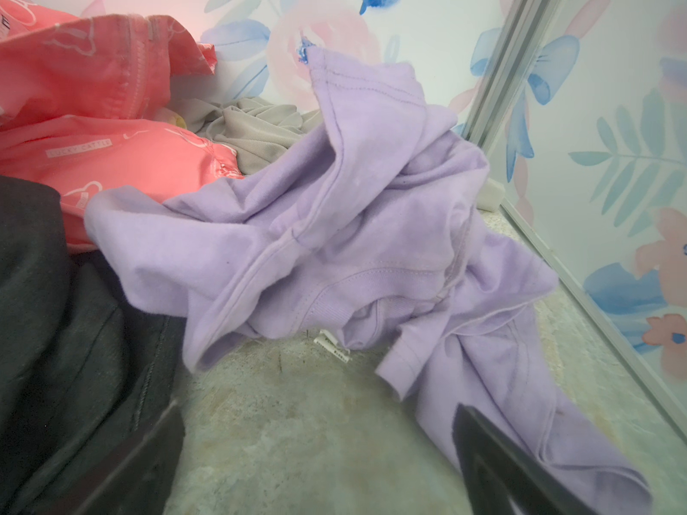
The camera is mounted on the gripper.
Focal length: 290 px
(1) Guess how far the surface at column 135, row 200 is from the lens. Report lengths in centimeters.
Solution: 15.4 centimeters
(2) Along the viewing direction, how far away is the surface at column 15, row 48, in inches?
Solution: 5.2 inches
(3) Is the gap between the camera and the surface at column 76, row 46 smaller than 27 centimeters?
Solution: Yes
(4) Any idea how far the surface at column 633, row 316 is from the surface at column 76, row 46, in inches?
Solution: 18.4 inches
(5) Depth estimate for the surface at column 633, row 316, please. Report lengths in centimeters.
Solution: 28.4 centimeters
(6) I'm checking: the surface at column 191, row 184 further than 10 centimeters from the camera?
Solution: Yes
